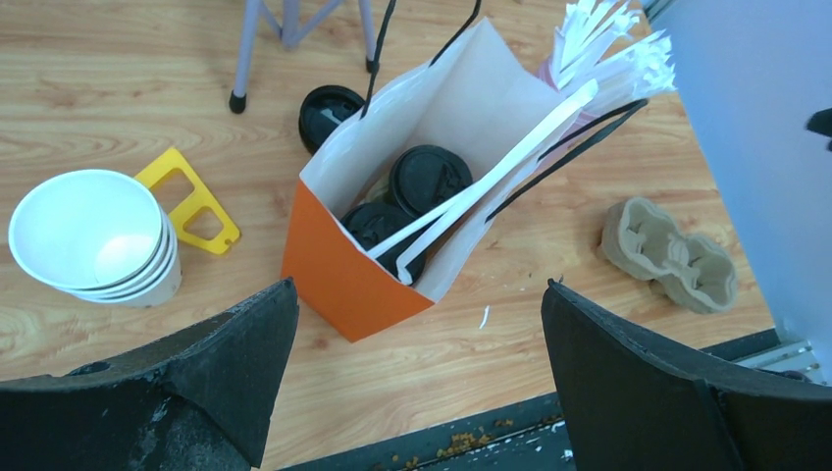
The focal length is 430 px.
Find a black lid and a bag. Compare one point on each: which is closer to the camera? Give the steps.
Black lid: pixel (334, 102), depth ~ 53.3 cm
Bag: pixel (469, 105), depth ~ 39.3 cm
Depths: 39.3 < 53.3
Closer to the camera: bag
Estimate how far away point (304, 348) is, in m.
0.47
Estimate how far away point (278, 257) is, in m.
0.49
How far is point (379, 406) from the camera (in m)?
0.47
